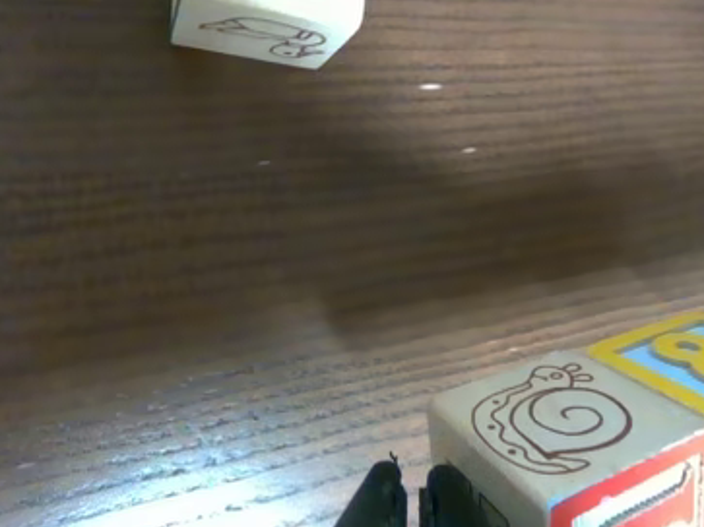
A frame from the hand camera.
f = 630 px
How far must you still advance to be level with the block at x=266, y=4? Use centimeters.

Looking down the gripper's axis, the fingertips are behind the block at x=266, y=4 by 4.5 cm.

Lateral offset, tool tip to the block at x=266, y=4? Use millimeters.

The lateral move that lines the hand up with the block at x=266, y=4 is 25 mm to the left.

